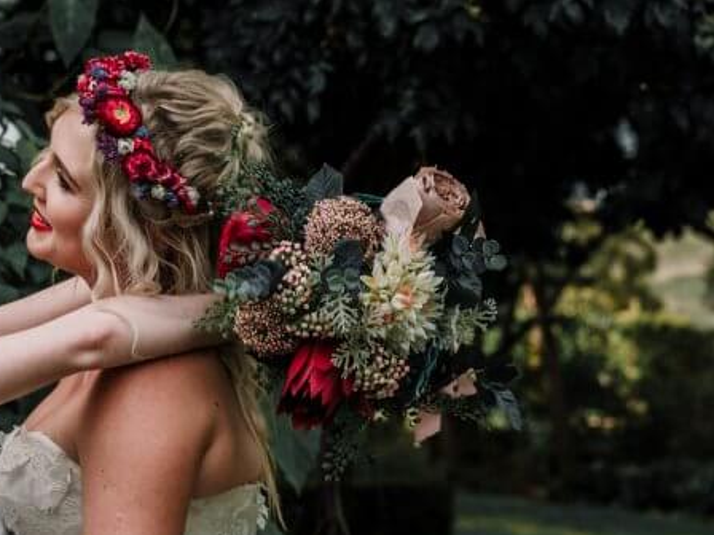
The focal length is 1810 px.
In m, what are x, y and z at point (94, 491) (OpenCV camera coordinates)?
(-0.29, 0.24, 1.97)

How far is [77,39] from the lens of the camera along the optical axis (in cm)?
368

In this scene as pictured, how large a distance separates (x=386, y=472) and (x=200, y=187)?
1333 cm

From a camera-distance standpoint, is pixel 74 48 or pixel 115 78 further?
pixel 74 48

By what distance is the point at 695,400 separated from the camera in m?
20.4

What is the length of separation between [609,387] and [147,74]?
19.8 m

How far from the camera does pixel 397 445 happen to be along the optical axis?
17.8m

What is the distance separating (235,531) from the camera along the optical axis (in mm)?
2199

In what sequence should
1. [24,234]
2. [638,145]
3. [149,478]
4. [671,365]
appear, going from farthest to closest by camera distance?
[671,365] → [638,145] → [24,234] → [149,478]

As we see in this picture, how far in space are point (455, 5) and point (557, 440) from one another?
690 inches

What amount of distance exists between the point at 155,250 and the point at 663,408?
63.0 feet

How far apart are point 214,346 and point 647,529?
1656cm

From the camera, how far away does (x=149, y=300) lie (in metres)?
2.01

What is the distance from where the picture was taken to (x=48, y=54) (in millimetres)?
4649

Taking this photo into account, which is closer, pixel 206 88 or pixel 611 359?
pixel 206 88

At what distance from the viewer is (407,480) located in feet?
47.3

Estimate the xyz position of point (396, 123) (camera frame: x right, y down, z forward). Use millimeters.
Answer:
(92, -337, 4243)

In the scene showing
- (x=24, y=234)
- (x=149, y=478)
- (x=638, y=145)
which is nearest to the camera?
(x=149, y=478)

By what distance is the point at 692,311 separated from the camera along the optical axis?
101 ft

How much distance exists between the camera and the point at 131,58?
85.2 inches

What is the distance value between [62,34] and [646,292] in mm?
19144

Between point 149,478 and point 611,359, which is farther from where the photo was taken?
point 611,359

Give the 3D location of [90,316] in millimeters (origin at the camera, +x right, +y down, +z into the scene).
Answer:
(-285, 52, 1942)
